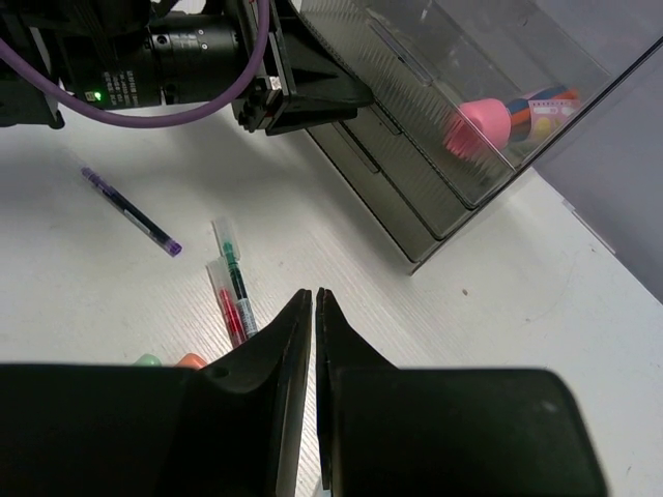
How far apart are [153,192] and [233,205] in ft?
0.235

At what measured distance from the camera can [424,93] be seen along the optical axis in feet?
0.976

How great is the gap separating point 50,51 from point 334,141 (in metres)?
0.243

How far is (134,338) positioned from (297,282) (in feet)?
0.456

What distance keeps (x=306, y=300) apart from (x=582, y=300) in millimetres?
430

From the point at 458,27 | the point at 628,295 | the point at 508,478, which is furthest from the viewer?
the point at 628,295

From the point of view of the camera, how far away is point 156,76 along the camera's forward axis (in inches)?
10.23

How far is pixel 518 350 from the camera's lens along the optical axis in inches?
15.60

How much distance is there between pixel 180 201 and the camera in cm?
36.9

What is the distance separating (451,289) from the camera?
1.336 ft

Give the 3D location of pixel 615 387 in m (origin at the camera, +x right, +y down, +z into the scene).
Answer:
(0.289, 0.136, 0.408)

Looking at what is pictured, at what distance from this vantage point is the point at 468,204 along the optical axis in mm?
313

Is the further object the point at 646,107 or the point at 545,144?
the point at 646,107

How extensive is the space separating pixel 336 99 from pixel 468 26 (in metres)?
0.222

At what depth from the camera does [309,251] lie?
15.06 inches

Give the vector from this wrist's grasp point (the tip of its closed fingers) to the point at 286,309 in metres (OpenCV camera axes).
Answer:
(-0.007, 0.000, -0.027)

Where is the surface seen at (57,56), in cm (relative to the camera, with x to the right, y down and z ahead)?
(-16.5, -11.9, 24.2)

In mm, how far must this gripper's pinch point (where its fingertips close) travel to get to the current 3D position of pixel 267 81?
181

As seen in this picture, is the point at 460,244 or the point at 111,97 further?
the point at 460,244

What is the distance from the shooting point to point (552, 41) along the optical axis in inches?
14.74

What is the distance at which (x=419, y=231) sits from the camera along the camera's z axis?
0.371 m

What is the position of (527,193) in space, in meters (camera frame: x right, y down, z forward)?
(0.246, -0.077, 0.507)

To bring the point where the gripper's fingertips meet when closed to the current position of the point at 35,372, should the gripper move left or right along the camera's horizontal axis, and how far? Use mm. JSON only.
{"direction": "left", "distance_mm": 19}

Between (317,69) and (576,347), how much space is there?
0.372 metres

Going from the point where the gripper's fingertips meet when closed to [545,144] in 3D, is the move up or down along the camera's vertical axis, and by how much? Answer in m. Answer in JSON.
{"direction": "up", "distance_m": 0.087}

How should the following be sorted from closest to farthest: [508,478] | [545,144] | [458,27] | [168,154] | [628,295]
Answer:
[508,478] → [545,144] → [168,154] → [458,27] → [628,295]
